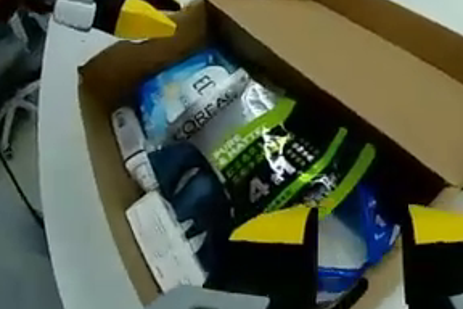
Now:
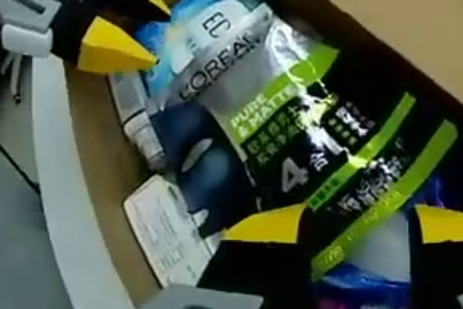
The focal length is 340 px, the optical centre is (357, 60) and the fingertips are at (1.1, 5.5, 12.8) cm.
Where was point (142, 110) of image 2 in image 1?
[141, 150]
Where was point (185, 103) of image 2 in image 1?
[178, 143]
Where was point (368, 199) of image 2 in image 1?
[312, 203]
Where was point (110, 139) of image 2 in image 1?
[114, 168]
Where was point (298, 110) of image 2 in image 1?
[263, 144]
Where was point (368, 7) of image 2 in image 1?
[324, 69]
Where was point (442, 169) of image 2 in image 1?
[365, 180]
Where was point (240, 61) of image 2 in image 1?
[221, 112]
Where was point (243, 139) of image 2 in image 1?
[223, 166]
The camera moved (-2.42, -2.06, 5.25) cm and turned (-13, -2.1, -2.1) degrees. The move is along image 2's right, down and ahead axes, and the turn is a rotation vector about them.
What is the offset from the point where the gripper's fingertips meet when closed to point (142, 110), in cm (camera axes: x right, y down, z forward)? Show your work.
Same point in image 1: (141, 150)
Lens distortion: too large to triangulate
Estimated depth ≈ 20.3 cm
Right of the camera ≈ -15.2 cm
Down from the camera ≈ 3.5 cm
Offset = (right, down, depth) − fingertips = (-15.2, 3.5, 20.3) − (1.1, 5.5, 12.8) = (-16.3, -2.0, 7.5) cm
Would the fingertips close on that exact spot? no
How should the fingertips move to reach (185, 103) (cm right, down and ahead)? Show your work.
Same point in image 1: (178, 143)
Lens distortion: too large to triangulate
Estimated depth ≈ 18.7 cm
Right of the camera ≈ -10.5 cm
Down from the camera ≈ 2.7 cm
Offset = (right, down, depth) − fingertips = (-10.5, 2.7, 18.7) − (1.1, 5.5, 12.8) = (-11.6, -2.8, 5.9) cm
Would the fingertips close on that exact spot? no
